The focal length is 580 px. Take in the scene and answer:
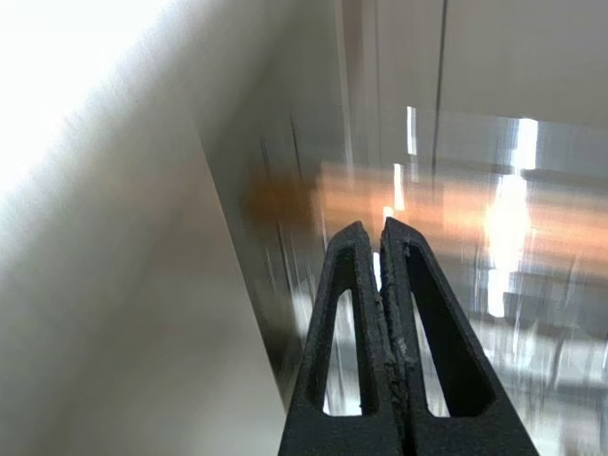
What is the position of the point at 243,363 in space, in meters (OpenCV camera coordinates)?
(-0.036, 0.080, 0.340)

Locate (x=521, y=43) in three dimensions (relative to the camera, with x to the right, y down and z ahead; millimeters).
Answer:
(205, -174, 547)

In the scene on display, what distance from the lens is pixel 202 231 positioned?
10.15 inches

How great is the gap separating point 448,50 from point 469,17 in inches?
1.50

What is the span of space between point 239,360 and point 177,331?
0.292 feet

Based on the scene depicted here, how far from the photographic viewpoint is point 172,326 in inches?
9.62

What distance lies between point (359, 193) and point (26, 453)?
0.374 meters

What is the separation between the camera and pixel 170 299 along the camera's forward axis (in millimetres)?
240

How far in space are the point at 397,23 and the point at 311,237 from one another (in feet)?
0.755

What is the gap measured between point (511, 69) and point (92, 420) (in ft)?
1.685

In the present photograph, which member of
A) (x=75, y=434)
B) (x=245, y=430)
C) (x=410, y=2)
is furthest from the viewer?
(x=410, y=2)

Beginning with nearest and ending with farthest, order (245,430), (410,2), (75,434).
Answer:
1. (75,434)
2. (245,430)
3. (410,2)

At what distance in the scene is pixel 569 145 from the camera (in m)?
0.610

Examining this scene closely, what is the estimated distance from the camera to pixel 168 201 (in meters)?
0.226

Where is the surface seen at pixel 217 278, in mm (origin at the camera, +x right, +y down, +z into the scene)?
(-42, 25, 280)

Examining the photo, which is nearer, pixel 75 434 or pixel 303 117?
pixel 75 434

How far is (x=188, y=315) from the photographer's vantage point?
257mm

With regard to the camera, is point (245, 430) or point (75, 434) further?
point (245, 430)

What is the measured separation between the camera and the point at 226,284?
0.962ft

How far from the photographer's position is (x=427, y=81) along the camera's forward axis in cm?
60.6

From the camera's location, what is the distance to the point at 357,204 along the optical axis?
498 mm

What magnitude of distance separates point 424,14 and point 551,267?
0.270 m
